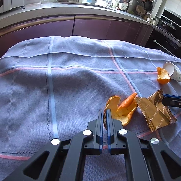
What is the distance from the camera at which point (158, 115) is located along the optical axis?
140mm

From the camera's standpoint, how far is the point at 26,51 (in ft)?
0.66

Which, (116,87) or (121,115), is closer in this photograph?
(121,115)

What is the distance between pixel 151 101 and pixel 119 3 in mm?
1712

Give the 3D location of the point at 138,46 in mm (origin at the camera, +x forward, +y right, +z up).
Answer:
(353, 193, 180)

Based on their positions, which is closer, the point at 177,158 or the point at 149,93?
the point at 177,158

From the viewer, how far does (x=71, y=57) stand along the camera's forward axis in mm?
216

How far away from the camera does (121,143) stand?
0.228ft

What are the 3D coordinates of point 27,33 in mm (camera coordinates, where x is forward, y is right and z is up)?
(333, -290, 242)

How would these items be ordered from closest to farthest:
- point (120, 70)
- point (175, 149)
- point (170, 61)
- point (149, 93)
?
1. point (175, 149)
2. point (149, 93)
3. point (120, 70)
4. point (170, 61)

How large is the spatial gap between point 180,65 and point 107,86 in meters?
0.56

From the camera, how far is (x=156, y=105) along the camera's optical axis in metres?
0.17

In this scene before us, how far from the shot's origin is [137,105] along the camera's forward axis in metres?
0.16

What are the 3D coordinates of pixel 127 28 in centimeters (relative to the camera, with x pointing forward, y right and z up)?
(86.9, 36.8, 64.6)

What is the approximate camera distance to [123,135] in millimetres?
74

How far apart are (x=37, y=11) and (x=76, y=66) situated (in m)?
0.36

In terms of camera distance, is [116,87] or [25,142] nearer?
[25,142]

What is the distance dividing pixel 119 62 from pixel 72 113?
18.8 cm

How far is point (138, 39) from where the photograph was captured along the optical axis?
1.28m

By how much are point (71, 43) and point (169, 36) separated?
160.9cm

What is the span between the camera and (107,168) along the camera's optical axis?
0.10m

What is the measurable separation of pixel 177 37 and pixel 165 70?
163.4 cm

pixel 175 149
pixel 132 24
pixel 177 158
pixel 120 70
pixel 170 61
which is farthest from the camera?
pixel 132 24
